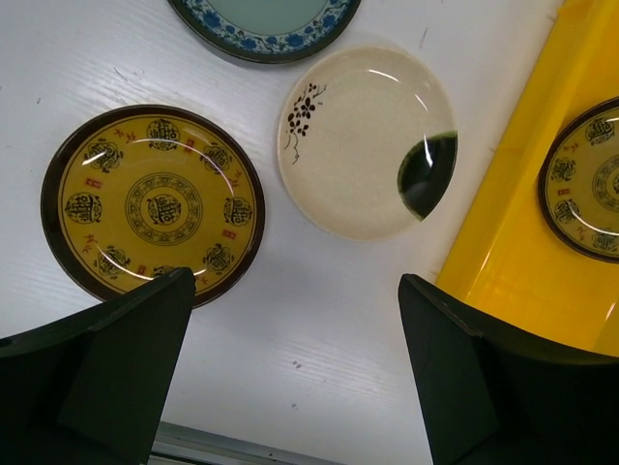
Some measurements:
Q1. Is the shortest distance from the blue plate located at (263, 31) to the gripper's pointing ray greater than 1.6 cm?
A. Yes B. No
A1. A

Q2. Pick the dish located at (151, 193) as your reference: is the blue plate located at (263, 31) to the left or to the right in the frame?
A. left B. right
A2. B

Q3. Direction in the image for moving the dish located at (151, 193) to the blue plate located at (263, 31)? Pick up or down.
A. up B. down
A3. A

